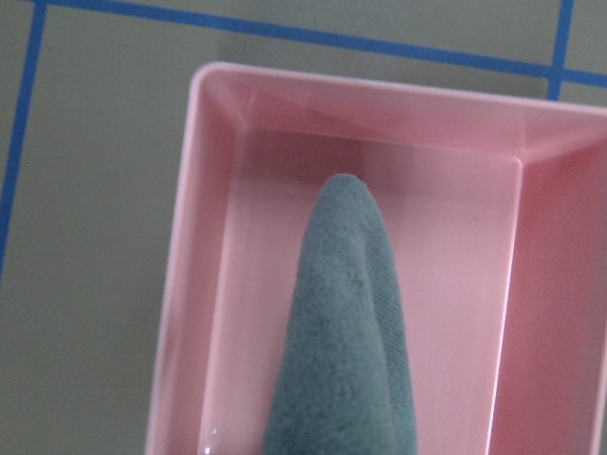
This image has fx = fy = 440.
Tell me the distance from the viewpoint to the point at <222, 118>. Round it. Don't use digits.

twenty-nine centimetres

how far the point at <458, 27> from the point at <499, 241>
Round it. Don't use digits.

seventeen centimetres

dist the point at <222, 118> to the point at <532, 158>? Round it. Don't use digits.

twenty-three centimetres

